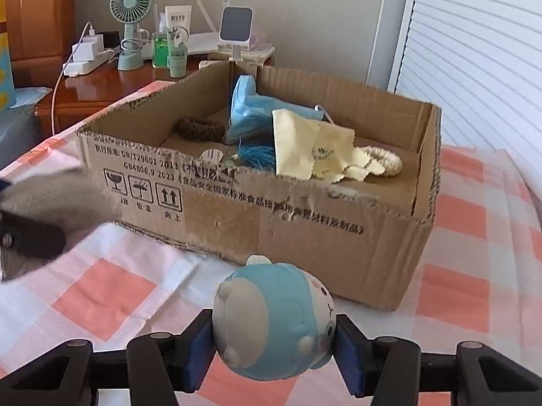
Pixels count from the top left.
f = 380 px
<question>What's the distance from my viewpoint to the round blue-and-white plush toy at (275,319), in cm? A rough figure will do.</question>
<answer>The round blue-and-white plush toy at (275,319) sits about 12 cm away.</answer>
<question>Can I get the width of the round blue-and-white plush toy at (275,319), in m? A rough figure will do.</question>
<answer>I'd say 0.04 m.</answer>
